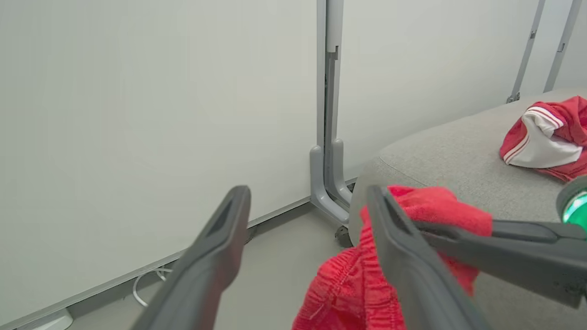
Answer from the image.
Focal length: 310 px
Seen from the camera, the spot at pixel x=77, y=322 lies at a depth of 0.682 m.
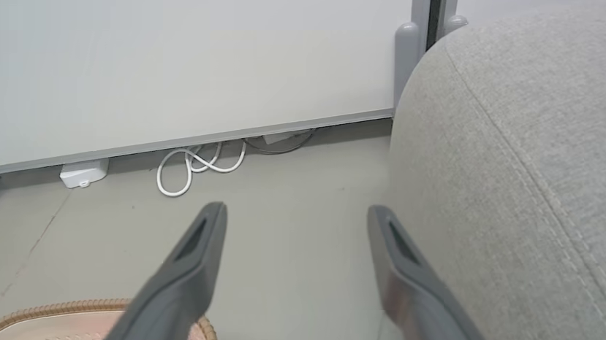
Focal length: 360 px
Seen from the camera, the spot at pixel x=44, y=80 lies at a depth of 0.645 m.
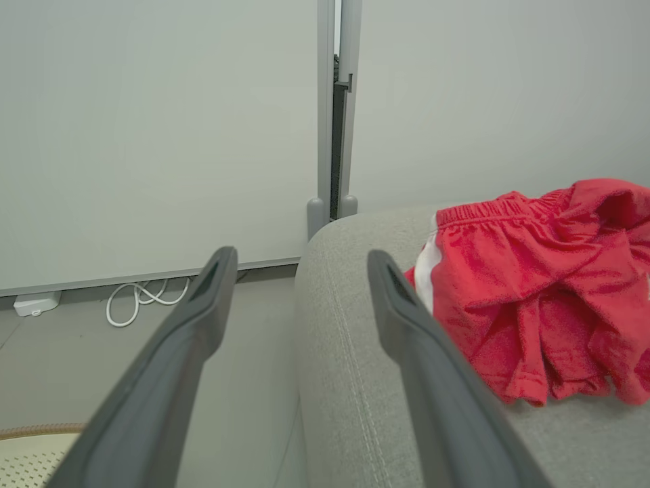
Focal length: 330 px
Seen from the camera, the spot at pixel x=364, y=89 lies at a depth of 0.648 m.
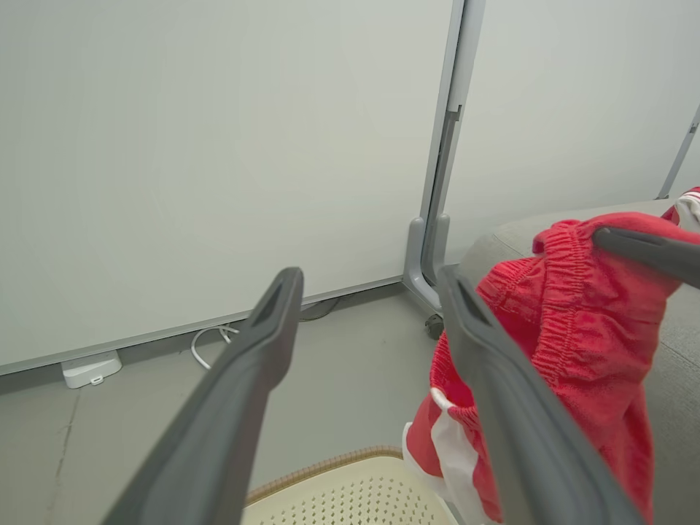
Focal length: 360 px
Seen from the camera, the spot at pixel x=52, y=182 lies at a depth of 0.536 m.
